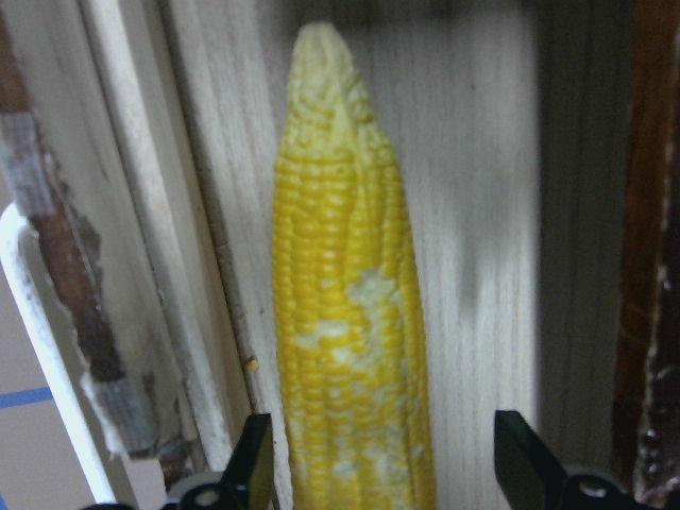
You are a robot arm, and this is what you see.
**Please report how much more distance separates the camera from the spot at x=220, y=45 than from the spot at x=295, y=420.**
43 millimeters

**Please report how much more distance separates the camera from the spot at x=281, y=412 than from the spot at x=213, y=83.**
49 millimeters

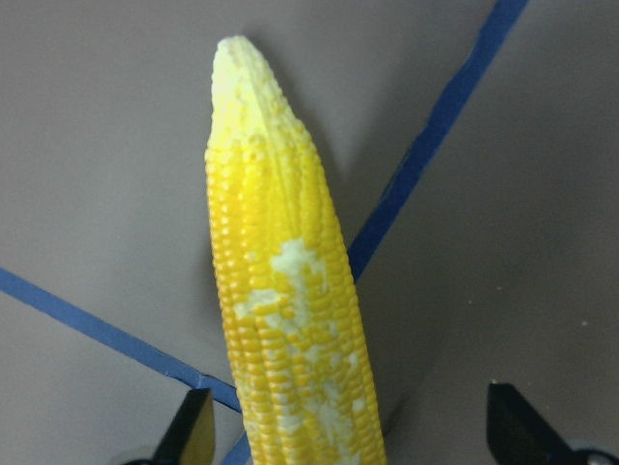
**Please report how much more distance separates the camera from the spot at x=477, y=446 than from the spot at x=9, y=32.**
32 millimeters

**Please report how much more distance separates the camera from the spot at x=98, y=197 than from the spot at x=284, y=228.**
41 millimeters

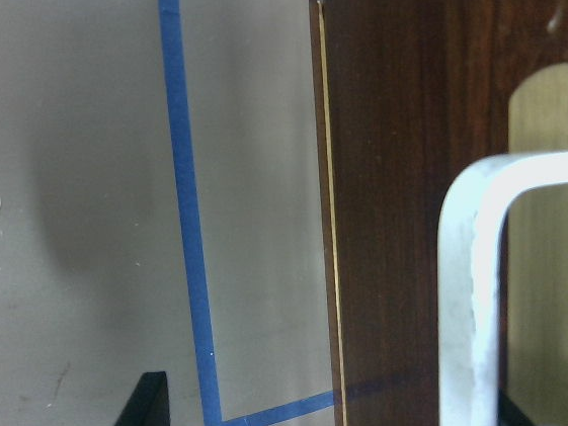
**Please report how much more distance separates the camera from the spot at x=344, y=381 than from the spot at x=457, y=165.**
101 millimeters

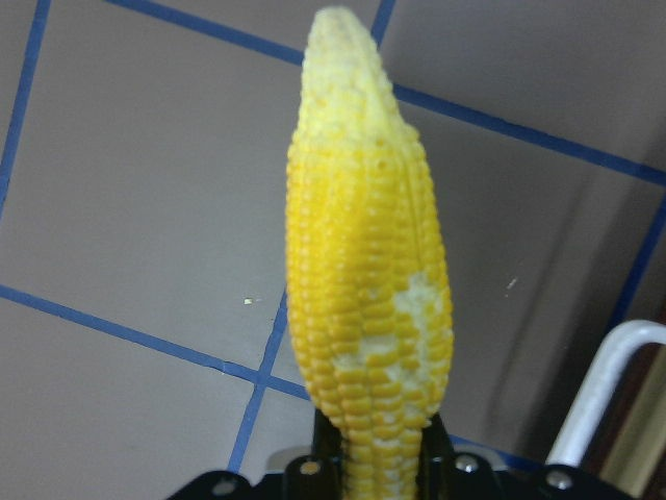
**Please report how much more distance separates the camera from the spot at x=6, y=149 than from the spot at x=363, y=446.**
241 millimeters

